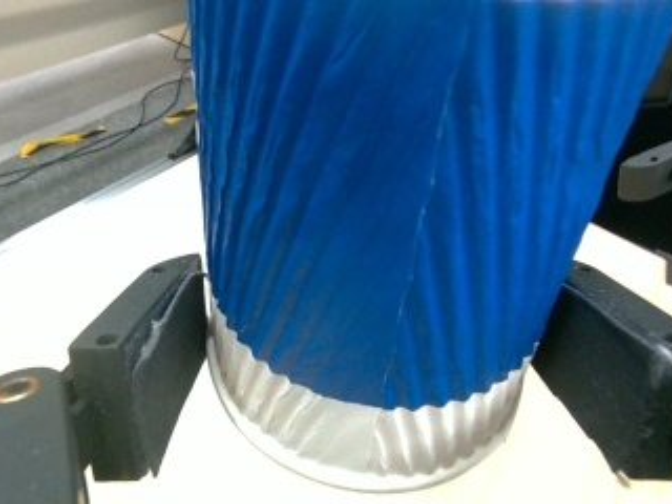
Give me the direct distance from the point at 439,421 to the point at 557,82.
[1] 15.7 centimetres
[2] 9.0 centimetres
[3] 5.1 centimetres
[3] 5.1 centimetres
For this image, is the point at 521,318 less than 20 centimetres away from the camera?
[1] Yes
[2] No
[1] Yes
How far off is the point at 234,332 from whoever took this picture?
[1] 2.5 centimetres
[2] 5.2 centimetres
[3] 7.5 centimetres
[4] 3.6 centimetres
[3] 7.5 centimetres
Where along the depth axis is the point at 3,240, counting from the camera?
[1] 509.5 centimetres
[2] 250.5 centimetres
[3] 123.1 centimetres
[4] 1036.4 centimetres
[3] 123.1 centimetres
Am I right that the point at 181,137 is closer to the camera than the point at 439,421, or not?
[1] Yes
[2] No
[2] No
